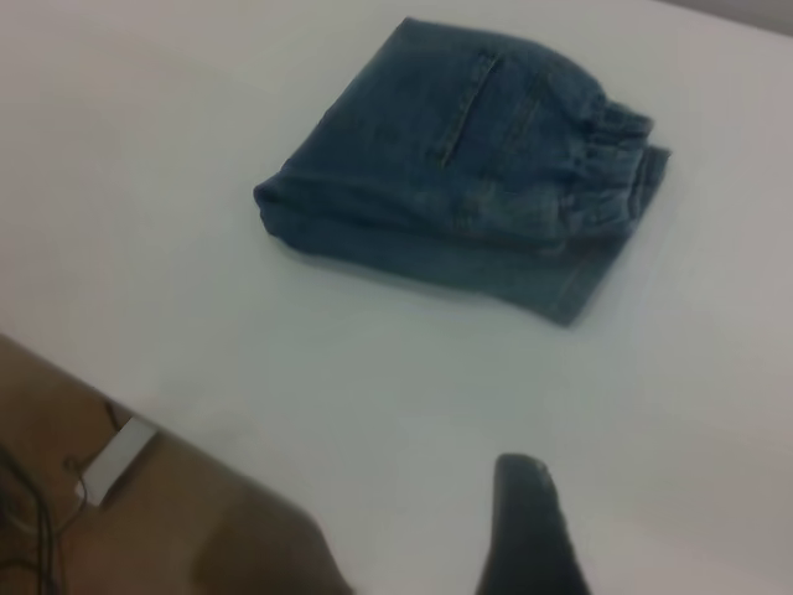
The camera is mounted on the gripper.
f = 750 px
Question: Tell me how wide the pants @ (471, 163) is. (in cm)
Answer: 26.2 centimeters

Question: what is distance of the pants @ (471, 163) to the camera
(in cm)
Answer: 57.4 centimeters

